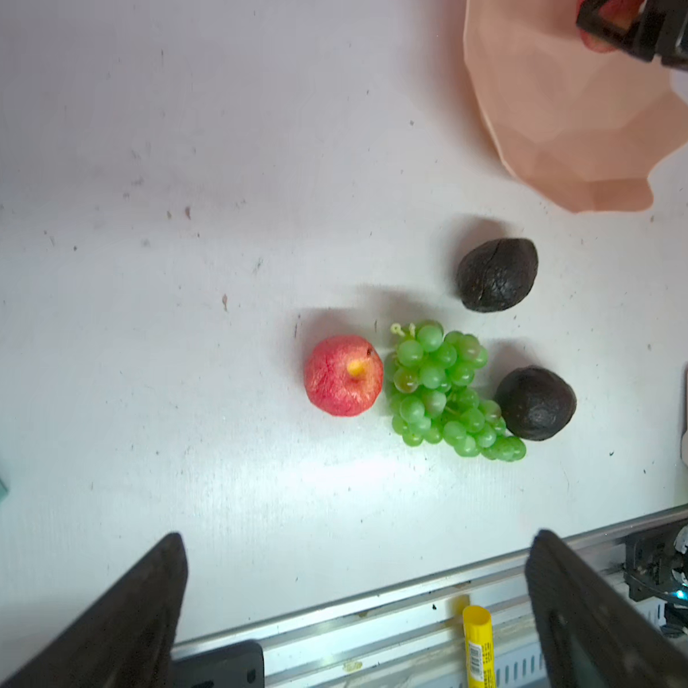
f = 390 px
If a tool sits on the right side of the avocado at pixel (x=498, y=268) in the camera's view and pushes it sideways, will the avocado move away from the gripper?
No.
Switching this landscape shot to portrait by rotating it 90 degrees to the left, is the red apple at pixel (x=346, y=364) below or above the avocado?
Below.
